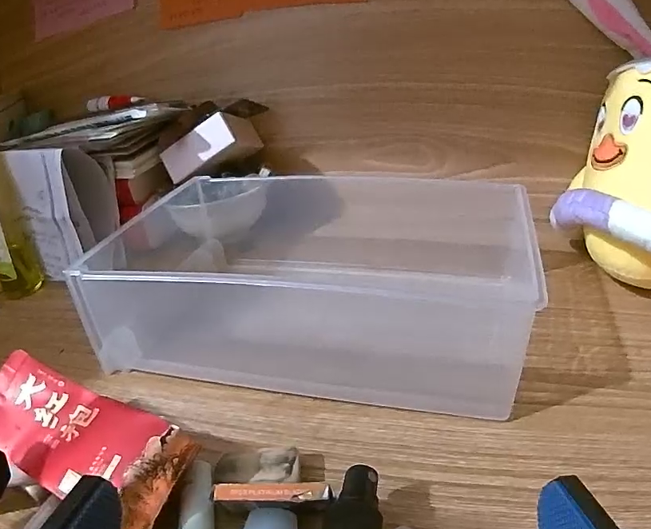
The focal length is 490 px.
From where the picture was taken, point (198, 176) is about 0.398 m away.
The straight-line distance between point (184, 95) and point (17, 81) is 0.253 m.
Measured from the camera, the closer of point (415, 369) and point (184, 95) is point (415, 369).
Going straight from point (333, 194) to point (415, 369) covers 0.174 m.
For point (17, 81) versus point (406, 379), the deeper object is point (17, 81).
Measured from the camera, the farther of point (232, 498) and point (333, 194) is point (333, 194).
